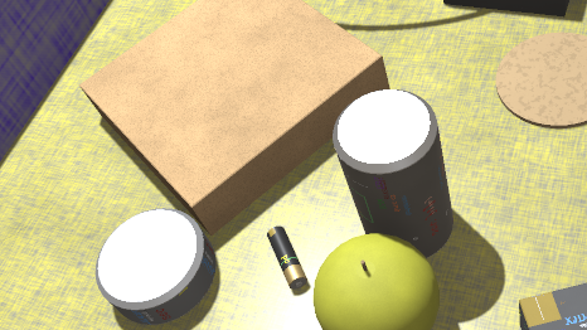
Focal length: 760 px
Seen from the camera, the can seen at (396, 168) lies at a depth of 17.7 in.
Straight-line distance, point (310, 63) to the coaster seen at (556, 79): 7.9 in.
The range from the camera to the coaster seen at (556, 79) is 23.6 in.
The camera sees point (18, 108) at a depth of 28.5 in.
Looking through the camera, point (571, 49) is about 24.1 in away.
